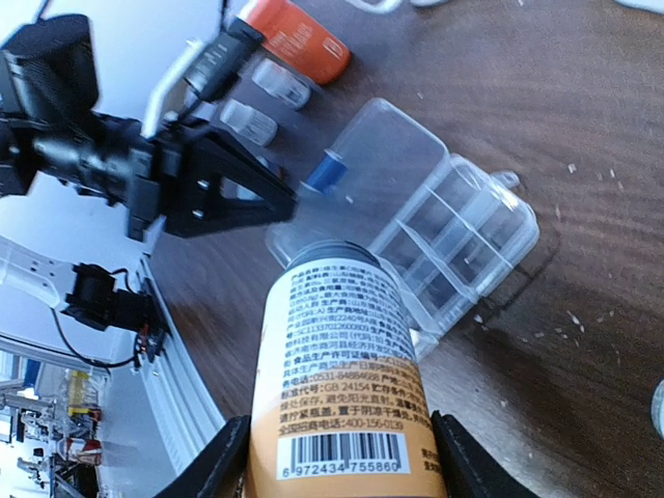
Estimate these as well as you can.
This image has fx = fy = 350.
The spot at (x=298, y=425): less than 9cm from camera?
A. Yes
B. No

A. Yes

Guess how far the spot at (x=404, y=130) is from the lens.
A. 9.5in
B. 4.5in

A. 9.5in

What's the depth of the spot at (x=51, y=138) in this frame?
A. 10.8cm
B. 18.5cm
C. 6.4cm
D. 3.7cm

B. 18.5cm

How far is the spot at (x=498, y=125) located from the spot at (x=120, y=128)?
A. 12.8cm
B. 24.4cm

B. 24.4cm

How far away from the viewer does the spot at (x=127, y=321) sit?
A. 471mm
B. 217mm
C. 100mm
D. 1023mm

A. 471mm

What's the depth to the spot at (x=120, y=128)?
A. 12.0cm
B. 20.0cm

B. 20.0cm

